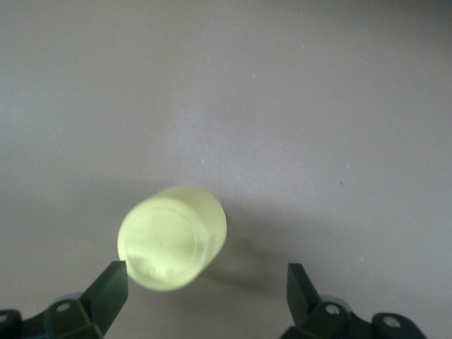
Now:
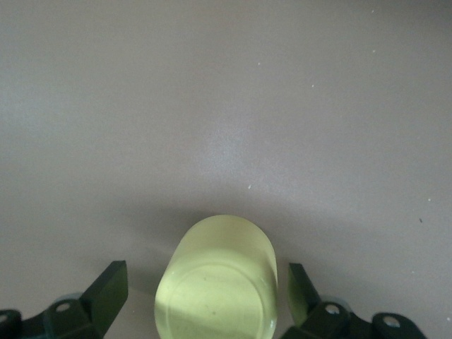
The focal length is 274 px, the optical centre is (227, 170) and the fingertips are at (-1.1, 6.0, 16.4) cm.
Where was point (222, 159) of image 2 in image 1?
[179, 139]
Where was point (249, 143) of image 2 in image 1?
[201, 124]
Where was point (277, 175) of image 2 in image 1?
[225, 150]
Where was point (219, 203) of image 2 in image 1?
[178, 176]
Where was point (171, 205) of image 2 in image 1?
[138, 179]
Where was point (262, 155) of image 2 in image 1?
[212, 133]
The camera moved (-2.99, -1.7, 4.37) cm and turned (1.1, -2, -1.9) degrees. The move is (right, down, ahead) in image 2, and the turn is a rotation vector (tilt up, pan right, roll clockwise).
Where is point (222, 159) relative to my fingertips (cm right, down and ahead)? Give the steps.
Same point in image 1: (179, 139)
Lens distortion: small
Without the rotation = (179, 139) rotated by (-1.1, 2, 1.9) degrees = (190, 143)
Shift in x = 190 − 222 = -32 px
Pixels from centre = 190 − 227 = -37 px
Depth = (focal length × move right − pixels from centre × move ahead) ÷ shift = (274 × (-2.99) − (-37) × 4.37) ÷ (-32) = (-819.26 − (-161.69)) ÷ (-32) = -657.57 ÷ (-32) = 20.5 cm
Right of the camera = (x − centre x) × depth ÷ focal length = (222 − 227) × 20.5 ÷ 274 = -0.4 cm
Down from the camera = (y − centre y) × depth ÷ focal length = (159 − 170) × 20.5 ÷ 274 = -0.8 cm
From the fingertips = (right, down, depth) − fingertips = (-0.4, -0.8, 20.5) − (-1.1, 6.0, 16.4) = (0.7, -6.8, 4.1) cm
Would the fingertips close on that exact spot? no
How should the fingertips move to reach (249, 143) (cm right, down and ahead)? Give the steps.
Same point in image 1: (201, 124)
Lens distortion: small
Without the rotation = (201, 124) rotated by (-1.1, 2, 1.9) degrees = (212, 129)
Shift in x = 212 − 249 = -37 px
Pixels from centre = 212 − 227 = -15 px
Depth = (focal length × move right − pixels from centre × move ahead) ÷ shift = (274 × (-2.99) − (-15) × 4.37) ÷ (-37) = (-819.26 − (-65.55)) ÷ (-37) = -753.71 ÷ (-37) = 20.4 cm
Right of the camera = (x − centre x) × depth ÷ focal length = (249 − 227) × 20.4 ÷ 274 = 1.6 cm
Down from the camera = (y − centre y) × depth ÷ focal length = (143 − 170) × 20.4 ÷ 274 = -2.0 cm
From the fingertips = (right, down, depth) − fingertips = (1.6, -2.0, 20.4) − (-1.1, 6.0, 16.4) = (2.7, -8.0, 4.0) cm
Would the fingertips close on that exact spot? no
